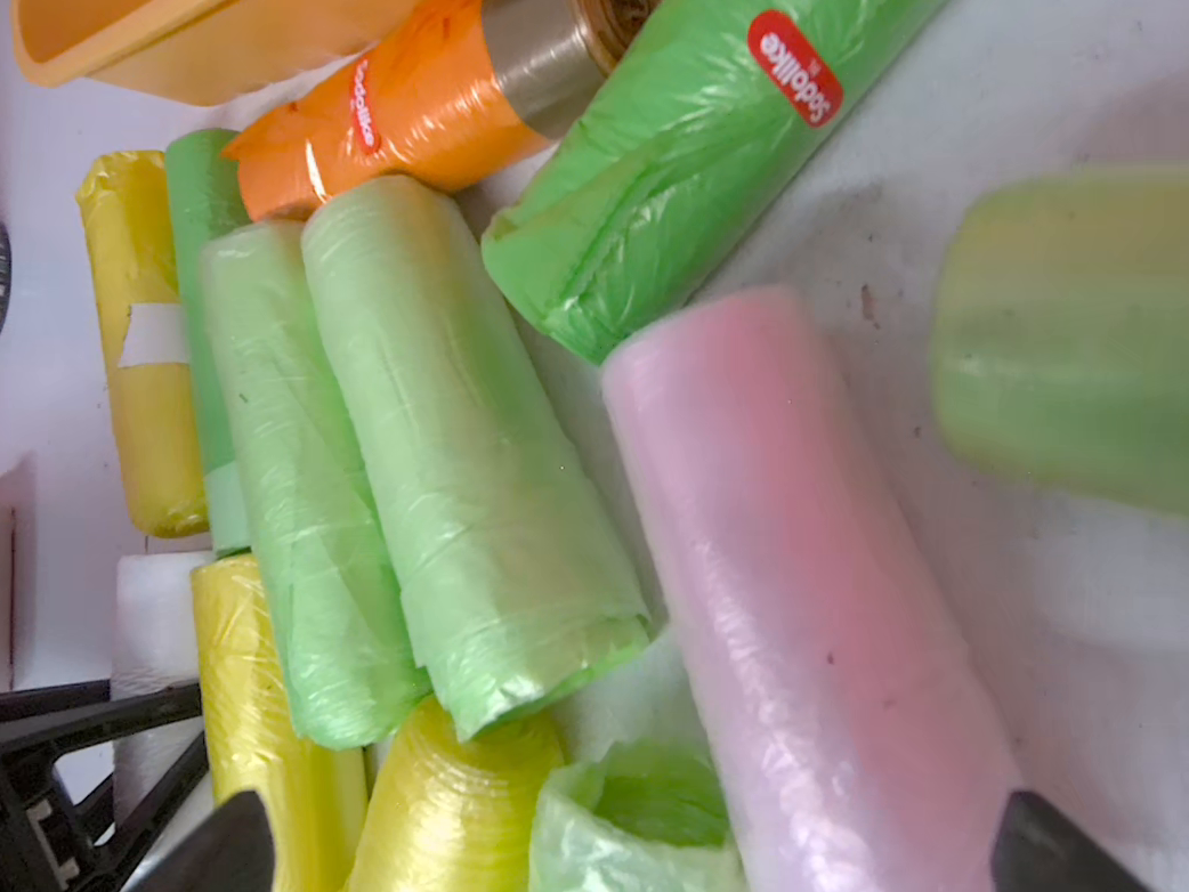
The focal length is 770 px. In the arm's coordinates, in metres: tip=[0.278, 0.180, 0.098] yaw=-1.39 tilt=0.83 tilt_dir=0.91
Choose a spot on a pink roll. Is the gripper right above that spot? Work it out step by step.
Pink roll: at (818, 640)
Spot straight below the gripper: (784, 747)
Gap right in the picture ~ 0.005 m
Gap up in the picture ~ 0.016 m
Picture right, in the arm's axes = (cos(yaw), sin(yaw)) = (cos(-1.39), sin(-1.39)) = (0.180, -0.984)
Picture up, in the arm's axes = (-sin(yaw), cos(yaw)) = (0.984, 0.180)
Move = gap right * picture right + gap up * picture up = 0.005 * (0.180, -0.984) + 0.016 * (0.984, 0.180) = (0.017, -0.002) m
Target = tip + move = (0.278, 0.180) + (0.017, -0.002) = (0.295, 0.178) m
Length of the move = sqrt(0.017**2 + (-0.002)**2) = 0.017 m
Lined up (within 0.02 m)? 0.017 < 0.02, so yes
